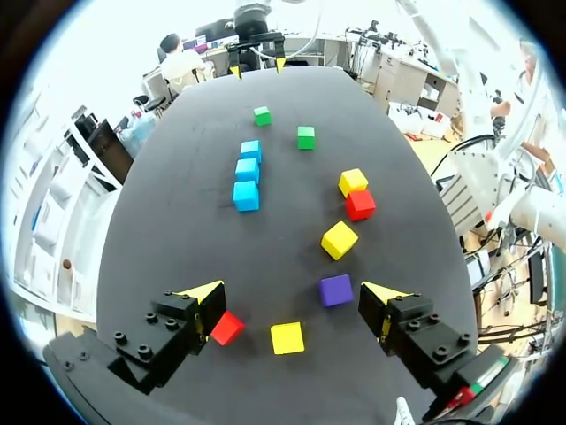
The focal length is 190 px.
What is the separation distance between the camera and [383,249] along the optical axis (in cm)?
23.0

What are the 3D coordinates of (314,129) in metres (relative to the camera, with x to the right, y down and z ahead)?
(0.047, -0.181, 0.356)

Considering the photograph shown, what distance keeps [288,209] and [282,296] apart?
0.119 m

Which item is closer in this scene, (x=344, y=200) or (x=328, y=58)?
(x=344, y=200)

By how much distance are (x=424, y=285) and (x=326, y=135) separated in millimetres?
319

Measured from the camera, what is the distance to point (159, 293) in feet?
0.658

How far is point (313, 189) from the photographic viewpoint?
0.917 feet

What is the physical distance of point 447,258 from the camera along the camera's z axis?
0.702ft

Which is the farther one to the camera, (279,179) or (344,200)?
(279,179)

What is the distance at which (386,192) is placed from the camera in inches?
10.84

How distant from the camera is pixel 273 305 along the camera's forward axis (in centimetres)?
20.1

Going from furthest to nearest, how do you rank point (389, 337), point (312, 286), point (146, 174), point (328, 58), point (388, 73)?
1. point (328, 58)
2. point (388, 73)
3. point (146, 174)
4. point (312, 286)
5. point (389, 337)

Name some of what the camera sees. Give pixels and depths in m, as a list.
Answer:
- red cube (227,328): 0.162 m
- yellow cube (286,337): 0.158 m

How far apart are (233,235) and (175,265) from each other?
0.100 metres

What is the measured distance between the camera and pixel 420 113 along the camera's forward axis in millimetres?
1452

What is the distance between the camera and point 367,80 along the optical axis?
78.04 inches

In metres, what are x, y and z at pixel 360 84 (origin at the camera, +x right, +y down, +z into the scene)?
(0.997, -1.916, 2.070)

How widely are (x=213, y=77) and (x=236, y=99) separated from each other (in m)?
1.954
